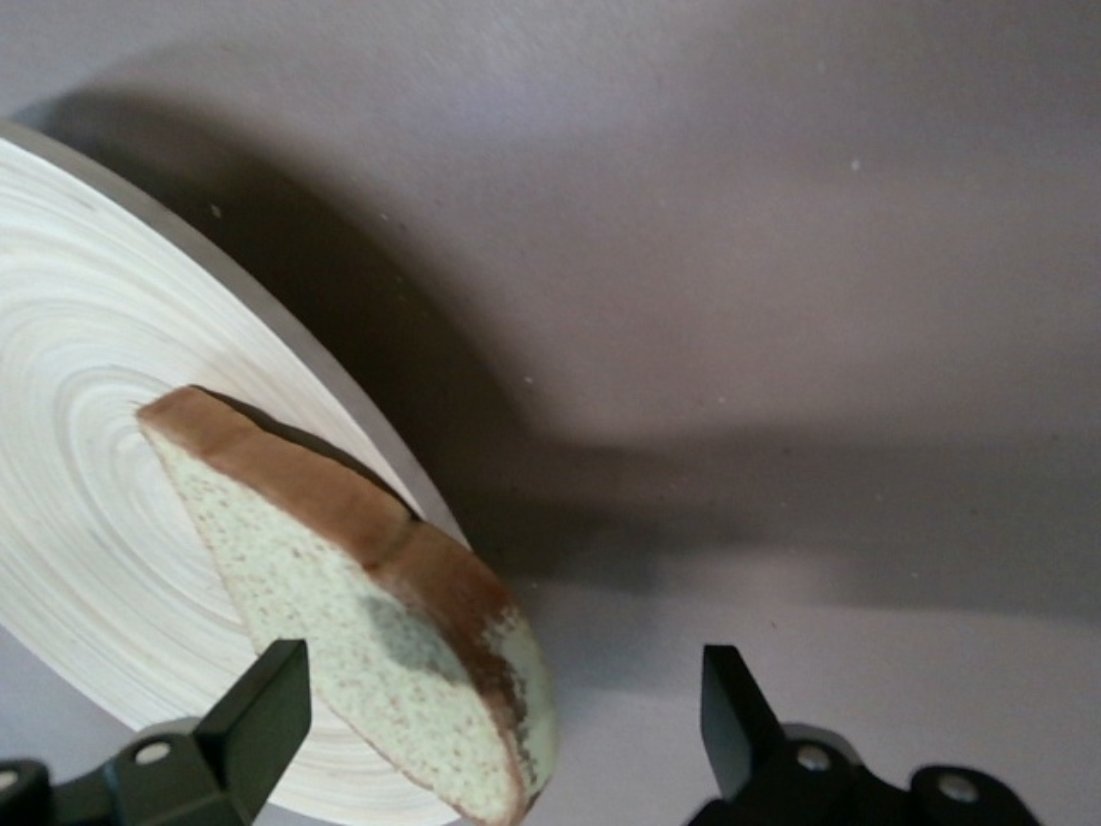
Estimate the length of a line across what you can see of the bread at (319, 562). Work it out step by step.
True size ≈ 14.9 cm
Endpoints: (140, 412), (554, 761)
Apparent size = √((554 − 140)² + (761 − 412)²) = 541 px
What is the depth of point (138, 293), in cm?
17.8
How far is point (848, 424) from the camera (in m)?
0.151
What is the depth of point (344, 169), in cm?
16.7
